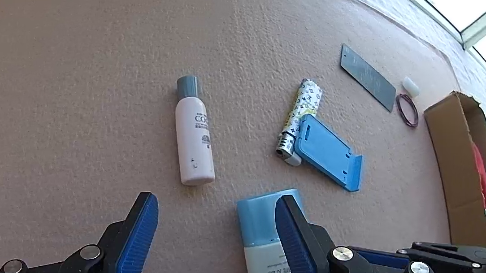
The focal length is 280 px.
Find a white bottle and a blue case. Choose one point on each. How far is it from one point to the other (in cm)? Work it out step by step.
White bottle: pixel (191, 118), depth ≈ 17.0 cm
Blue case: pixel (318, 145), depth ≈ 20.4 cm
Offset across the image ≈ 9.6 cm
Depth offset = 20.4 − 17.0 = 3.4 cm
Distance = √(offset across the image² + depth offset²) = √(9.6² + 3.4²) = 10.2 cm
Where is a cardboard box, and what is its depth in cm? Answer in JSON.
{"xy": [453, 128], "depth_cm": 27.1}
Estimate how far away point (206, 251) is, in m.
0.157
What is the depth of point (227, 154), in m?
0.189
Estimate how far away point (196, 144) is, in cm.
16.3
